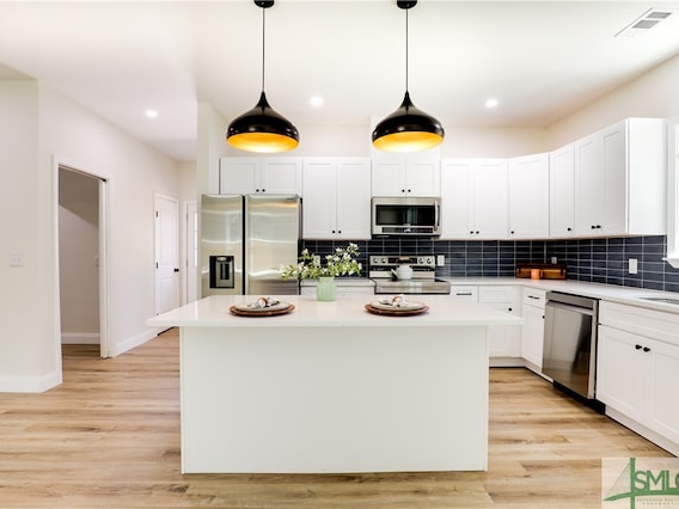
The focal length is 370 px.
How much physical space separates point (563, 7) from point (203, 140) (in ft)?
10.5

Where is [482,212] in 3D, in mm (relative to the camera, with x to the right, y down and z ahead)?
(1619, -481, 4173)

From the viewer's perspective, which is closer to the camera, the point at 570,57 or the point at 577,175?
the point at 570,57

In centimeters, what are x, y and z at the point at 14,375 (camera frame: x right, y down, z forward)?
(-282, 106, 323)

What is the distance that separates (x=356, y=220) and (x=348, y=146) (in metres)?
0.99

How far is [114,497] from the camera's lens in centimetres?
187

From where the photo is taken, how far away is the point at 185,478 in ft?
6.59

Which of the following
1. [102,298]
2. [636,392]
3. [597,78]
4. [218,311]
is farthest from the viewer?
[102,298]

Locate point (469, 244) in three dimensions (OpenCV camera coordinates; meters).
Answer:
(1.58, -0.12, 4.47)

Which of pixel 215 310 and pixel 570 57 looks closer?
pixel 215 310

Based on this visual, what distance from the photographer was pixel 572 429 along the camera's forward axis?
2.53m

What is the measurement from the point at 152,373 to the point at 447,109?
4.08m

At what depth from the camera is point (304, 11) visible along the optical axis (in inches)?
91.1

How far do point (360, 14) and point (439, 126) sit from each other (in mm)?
962

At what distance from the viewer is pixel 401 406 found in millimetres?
2060

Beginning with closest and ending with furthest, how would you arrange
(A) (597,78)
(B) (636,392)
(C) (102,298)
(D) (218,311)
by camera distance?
(D) (218,311) < (B) (636,392) < (A) (597,78) < (C) (102,298)

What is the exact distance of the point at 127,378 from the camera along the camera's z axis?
141 inches

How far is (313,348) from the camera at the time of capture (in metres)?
2.05

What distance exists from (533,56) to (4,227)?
181 inches

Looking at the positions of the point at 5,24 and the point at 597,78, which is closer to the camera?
the point at 5,24

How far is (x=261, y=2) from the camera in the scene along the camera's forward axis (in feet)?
7.28

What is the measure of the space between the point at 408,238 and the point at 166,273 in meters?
3.84

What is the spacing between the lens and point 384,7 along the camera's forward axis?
227 centimetres
